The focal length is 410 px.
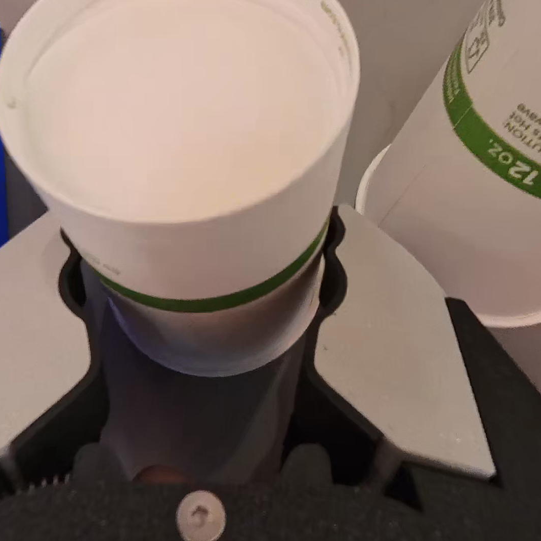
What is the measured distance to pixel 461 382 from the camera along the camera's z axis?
7.8cm

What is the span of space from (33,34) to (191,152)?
0.144 ft

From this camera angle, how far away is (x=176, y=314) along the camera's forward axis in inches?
3.70

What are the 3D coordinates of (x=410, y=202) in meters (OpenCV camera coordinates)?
(0.044, -0.023, 0.139)

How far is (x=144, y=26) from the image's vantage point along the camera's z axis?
72mm

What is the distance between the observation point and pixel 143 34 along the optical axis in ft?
0.233

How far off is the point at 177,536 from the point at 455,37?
0.789 feet

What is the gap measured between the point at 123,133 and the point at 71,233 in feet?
0.072

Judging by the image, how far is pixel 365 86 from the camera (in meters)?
0.201

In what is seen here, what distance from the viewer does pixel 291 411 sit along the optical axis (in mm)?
154

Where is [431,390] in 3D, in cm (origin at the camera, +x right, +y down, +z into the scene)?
(2.6, 1.9, 7.6)

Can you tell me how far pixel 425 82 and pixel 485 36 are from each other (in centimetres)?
11.6

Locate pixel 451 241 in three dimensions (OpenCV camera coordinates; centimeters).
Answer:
(5.3, -1.0, 13.3)

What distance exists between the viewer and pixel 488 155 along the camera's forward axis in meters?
0.105

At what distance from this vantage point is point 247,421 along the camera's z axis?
15.3 centimetres

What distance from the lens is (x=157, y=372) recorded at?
158 millimetres
